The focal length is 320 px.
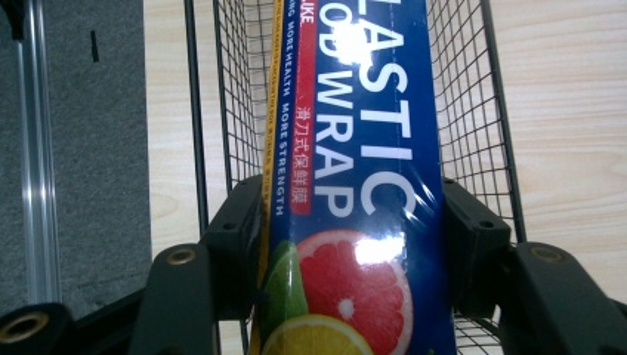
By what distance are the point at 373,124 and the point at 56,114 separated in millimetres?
1151

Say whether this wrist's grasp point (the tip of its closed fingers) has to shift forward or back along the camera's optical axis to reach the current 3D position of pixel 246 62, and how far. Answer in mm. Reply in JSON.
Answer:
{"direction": "forward", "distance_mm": 136}

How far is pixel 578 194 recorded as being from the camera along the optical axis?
23.5cm

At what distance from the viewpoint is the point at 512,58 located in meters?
0.244

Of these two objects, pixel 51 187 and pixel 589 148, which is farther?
pixel 51 187

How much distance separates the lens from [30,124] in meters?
0.933

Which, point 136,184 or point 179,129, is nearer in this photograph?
point 179,129

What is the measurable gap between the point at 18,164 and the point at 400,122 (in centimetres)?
122.1

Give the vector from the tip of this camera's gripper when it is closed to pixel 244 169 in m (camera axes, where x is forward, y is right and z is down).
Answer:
(0.128, -0.061, -0.012)

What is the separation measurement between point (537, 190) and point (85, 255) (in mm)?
1064

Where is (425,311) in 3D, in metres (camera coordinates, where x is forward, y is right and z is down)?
(0.072, 0.026, 0.030)

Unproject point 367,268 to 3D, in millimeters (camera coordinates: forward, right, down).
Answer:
(73, 13, 21)

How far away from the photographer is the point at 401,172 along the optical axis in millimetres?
80

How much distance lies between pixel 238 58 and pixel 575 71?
0.259m

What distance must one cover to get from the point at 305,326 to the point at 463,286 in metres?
0.037

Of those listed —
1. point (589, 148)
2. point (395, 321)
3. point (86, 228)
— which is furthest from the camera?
point (86, 228)

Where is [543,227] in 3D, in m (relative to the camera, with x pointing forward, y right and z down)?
(0.234, 0.171, 0.037)

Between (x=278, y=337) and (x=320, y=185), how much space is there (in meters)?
0.035

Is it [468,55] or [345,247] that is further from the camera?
[468,55]

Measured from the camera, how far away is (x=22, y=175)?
92.6cm

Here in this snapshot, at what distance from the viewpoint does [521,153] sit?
239 millimetres

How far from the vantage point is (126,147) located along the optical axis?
907mm

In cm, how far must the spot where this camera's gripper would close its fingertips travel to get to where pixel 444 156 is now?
15.8

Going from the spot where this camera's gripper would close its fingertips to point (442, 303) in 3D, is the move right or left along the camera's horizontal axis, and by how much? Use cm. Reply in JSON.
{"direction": "right", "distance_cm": 1.9}

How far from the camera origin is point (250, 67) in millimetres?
250

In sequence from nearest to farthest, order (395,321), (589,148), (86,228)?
1. (395,321)
2. (589,148)
3. (86,228)

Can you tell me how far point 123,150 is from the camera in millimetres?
907
